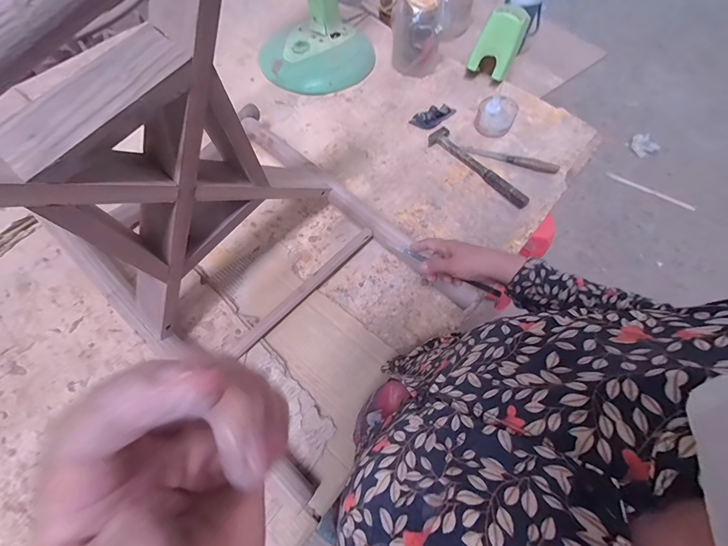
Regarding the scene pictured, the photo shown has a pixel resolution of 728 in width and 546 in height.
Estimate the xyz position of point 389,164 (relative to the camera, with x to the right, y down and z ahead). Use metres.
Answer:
(0.059, -0.249, 0.783)

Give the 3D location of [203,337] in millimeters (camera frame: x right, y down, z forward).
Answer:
(-272, 110, 580)

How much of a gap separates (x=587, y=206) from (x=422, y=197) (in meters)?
1.475

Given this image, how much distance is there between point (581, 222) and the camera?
170.5 centimetres

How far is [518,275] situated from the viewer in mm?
458

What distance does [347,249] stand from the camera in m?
0.637

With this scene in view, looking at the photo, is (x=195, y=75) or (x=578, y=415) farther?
(x=195, y=75)

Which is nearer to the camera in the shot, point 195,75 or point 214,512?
point 214,512

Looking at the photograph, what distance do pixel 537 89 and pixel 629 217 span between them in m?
1.115

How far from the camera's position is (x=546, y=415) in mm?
196

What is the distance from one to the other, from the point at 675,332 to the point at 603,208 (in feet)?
6.402

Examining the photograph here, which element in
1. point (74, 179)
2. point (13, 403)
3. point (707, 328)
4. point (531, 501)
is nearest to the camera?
point (531, 501)

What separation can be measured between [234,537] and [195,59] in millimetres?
354

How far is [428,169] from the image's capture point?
2.561 feet

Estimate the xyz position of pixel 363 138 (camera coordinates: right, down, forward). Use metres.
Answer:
(-0.001, -0.324, 0.822)

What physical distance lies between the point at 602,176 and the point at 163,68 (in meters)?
2.252

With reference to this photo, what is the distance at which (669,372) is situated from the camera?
18.0 cm

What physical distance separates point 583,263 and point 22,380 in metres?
1.887

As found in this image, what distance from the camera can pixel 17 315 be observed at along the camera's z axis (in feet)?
1.981

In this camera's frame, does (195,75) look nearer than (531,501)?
No

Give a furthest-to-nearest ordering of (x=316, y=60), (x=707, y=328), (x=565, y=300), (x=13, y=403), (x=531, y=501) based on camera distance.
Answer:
(x=316, y=60), (x=13, y=403), (x=565, y=300), (x=707, y=328), (x=531, y=501)

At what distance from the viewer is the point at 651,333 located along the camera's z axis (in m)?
0.227

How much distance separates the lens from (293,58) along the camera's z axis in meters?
0.891
